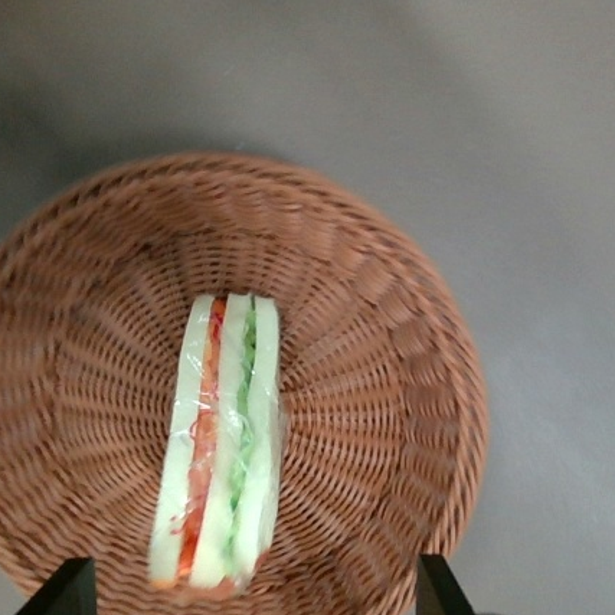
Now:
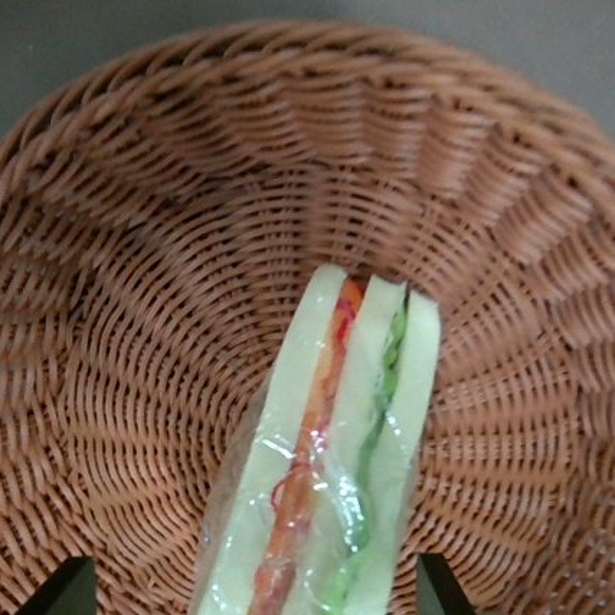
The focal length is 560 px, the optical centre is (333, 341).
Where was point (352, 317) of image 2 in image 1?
[220, 322]
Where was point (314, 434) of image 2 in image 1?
[209, 392]
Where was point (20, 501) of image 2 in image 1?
[45, 510]
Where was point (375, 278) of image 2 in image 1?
[231, 295]
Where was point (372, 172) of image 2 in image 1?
[217, 231]
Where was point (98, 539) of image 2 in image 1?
[106, 527]
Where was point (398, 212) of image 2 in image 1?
[241, 251]
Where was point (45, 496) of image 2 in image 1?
[61, 504]
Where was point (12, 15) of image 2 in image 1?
out of view
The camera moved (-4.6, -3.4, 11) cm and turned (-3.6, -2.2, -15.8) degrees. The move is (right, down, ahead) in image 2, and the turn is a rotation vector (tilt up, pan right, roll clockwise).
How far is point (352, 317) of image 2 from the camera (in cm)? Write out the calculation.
Match in image 1: (220, 322)
Lens distortion: small
With the camera's turn undone = (220, 322) rotated by (3.6, 2.2, 15.8) degrees = (256, 260)
Disparity in x = 256 - 352 = -96 px
Pixels from centre = 256 - 333 = -77 px
Depth = (focal length · move right - pixels from centre · move ahead) / disparity = (560 · (-4.6) - (-77) · 11) / (-96) = (-2576 - (-847)) / (-96) = -1729 / (-96) = 18.0 cm
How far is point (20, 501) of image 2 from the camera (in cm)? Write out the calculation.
Match in image 1: (45, 510)
Lens distortion: small
With the camera's turn undone = (45, 510) rotated by (3.6, 2.2, 15.8) degrees = (46, 391)
Disparity in y = 391 - 501 = -110 px
Pixels from centre = 391 - 341 = 50 px
Depth = (focal length · move down - pixels from centre · move ahead) / disparity = (560 · (-3.4) - 50 · 11) / (-110) = (-1904 - 550) / (-110) = -2454 / (-110) = 22.3 cm
